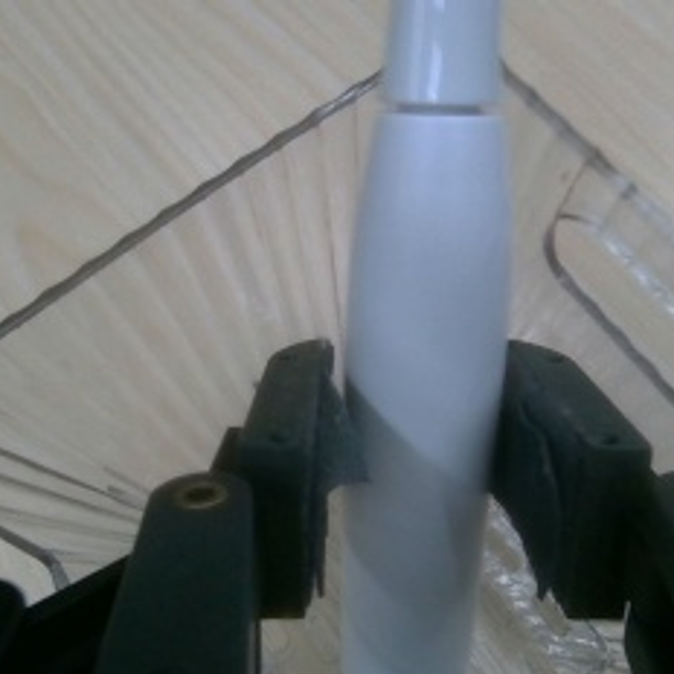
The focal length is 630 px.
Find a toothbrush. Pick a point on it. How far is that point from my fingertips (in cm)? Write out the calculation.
Where the fingertips would meet: at (406, 385), depth ≈ 11.2 cm
Toothbrush: at (431, 242), depth ≈ 7.9 cm
Forward = object depth − fingertip depth = 7.9 − 11.2 = -3.3 cm
Right of the fingertips ≈ 0.1 cm
Down from the fingertips ≈ -2.0 cm
Total distance = √(forward² + right² + down²) = √((-3.3)² + 0.1² + (-2.0)²) = 3.9 cm
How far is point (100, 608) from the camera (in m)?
0.065
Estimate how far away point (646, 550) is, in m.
0.068
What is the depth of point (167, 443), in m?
0.188
